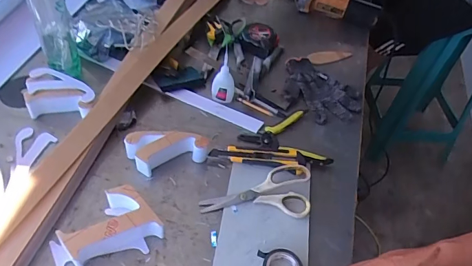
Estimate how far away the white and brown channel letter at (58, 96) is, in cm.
72.9
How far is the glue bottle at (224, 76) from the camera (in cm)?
76.6
